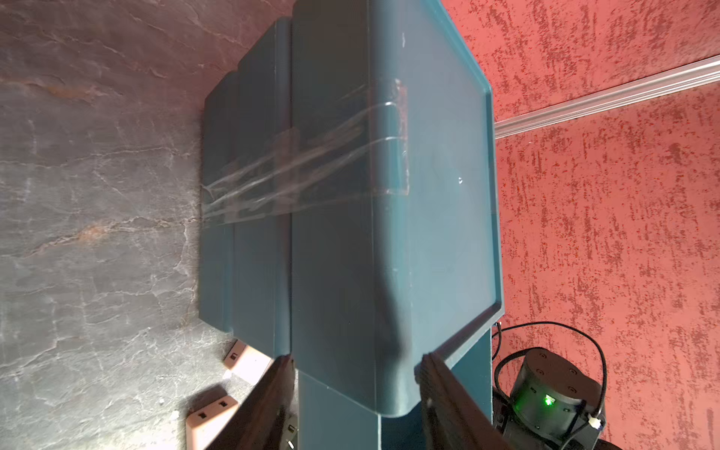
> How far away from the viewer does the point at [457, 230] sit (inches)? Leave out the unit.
6.3
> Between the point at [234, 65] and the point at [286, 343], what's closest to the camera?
point at [286, 343]
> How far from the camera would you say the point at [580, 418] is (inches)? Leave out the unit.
9.5
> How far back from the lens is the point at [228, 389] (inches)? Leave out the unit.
10.3
